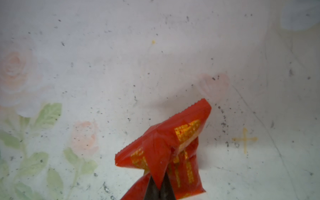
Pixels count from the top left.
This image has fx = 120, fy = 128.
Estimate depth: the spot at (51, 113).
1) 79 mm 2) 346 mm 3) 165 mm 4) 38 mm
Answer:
3) 165 mm
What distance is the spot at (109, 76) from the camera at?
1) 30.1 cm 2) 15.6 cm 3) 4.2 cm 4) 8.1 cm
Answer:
2) 15.6 cm
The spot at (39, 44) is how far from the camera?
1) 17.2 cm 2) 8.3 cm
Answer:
1) 17.2 cm
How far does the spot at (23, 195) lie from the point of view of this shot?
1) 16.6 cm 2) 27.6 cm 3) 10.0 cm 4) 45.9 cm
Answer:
1) 16.6 cm
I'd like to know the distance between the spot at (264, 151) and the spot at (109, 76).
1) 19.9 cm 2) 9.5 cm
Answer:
1) 19.9 cm
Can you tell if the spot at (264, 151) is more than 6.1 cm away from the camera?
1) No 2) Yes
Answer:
2) Yes
